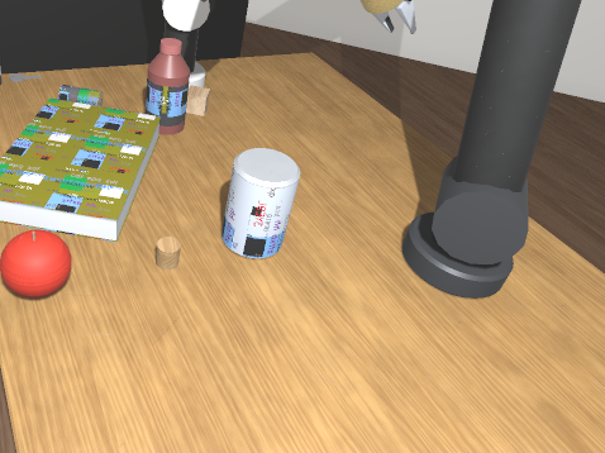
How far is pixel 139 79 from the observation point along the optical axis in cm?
93.0

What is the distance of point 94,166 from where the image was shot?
0.66m

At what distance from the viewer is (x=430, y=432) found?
528 millimetres

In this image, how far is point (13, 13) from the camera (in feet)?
3.53

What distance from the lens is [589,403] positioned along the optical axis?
0.60m

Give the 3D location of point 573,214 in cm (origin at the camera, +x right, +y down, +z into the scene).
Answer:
(95.8, -5.1, 216.4)

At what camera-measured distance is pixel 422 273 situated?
26.73 inches

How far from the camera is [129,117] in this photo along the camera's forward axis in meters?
0.76

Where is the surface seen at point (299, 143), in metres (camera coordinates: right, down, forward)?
(-0.008, -0.131, 0.871)

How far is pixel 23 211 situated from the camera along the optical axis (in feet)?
1.93

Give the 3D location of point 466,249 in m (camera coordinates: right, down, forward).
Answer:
(0.175, 0.024, 0.646)

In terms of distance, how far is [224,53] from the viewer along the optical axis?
1.43 metres

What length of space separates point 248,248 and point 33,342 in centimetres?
24.7

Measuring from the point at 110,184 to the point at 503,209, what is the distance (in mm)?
434
